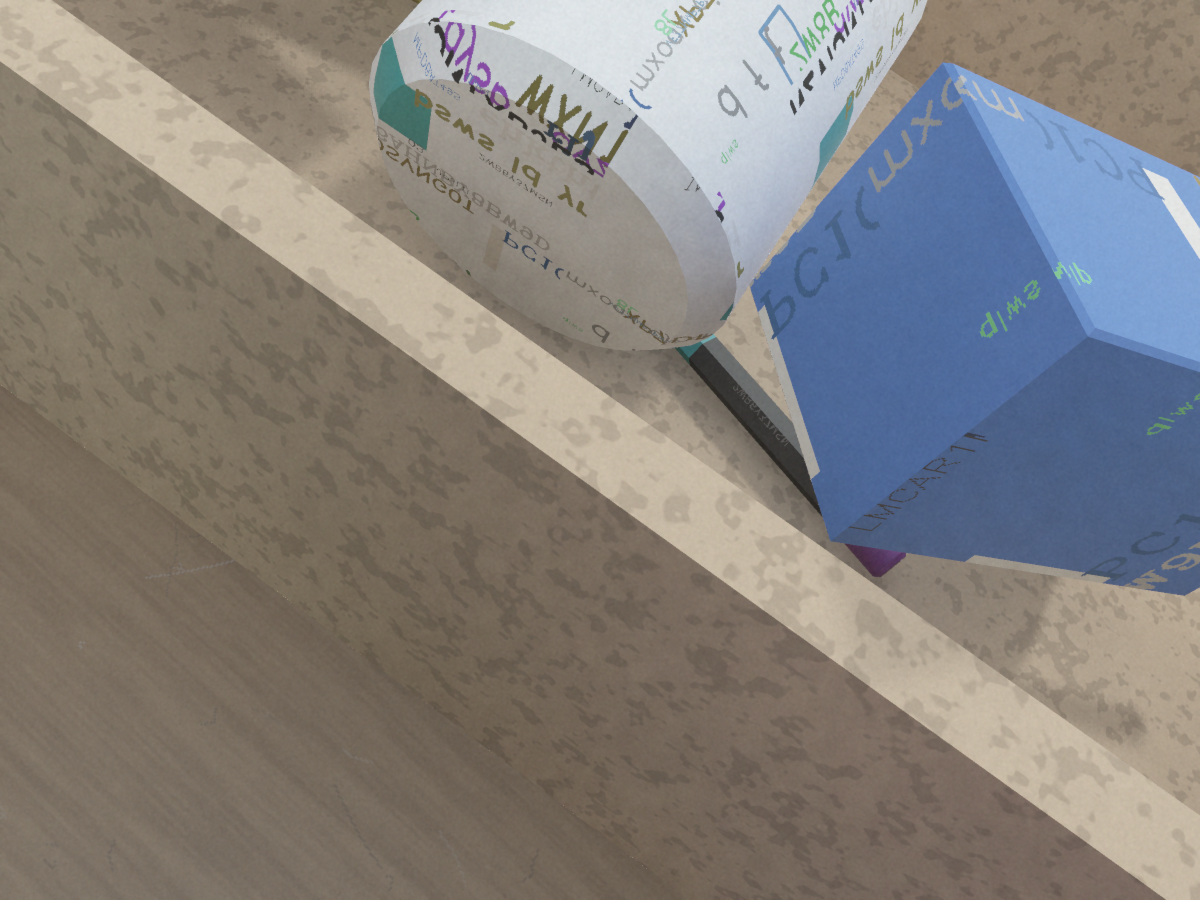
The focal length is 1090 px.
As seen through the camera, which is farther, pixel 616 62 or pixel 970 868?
pixel 616 62

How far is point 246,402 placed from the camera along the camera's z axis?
148 millimetres

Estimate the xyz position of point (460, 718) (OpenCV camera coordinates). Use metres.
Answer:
(-0.023, 0.043, 0.177)

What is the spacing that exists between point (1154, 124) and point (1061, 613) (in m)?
0.155

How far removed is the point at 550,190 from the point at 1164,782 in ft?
0.542

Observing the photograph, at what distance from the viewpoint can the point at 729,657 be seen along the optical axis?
0.128 metres

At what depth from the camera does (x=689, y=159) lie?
6.53 inches

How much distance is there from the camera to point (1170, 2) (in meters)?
0.284

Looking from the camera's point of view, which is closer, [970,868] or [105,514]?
[970,868]

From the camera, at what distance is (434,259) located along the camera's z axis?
0.230m

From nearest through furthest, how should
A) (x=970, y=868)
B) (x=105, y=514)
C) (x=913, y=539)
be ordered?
(x=970, y=868)
(x=913, y=539)
(x=105, y=514)

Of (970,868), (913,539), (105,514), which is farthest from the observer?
(105,514)

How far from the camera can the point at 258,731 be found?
169mm

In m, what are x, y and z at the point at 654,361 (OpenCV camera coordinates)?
(0.012, -0.019, 0.234)

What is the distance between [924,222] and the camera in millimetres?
145

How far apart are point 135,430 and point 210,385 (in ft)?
0.095

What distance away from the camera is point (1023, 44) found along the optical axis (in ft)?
1.012

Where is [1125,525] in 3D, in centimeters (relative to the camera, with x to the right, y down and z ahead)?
(7.8, 1.1, 16.2)

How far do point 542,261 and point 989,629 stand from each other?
11.7cm

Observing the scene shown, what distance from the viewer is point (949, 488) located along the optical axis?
5.68 inches

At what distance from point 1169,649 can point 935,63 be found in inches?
7.16

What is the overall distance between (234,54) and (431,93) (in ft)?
0.307

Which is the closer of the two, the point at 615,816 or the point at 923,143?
the point at 923,143
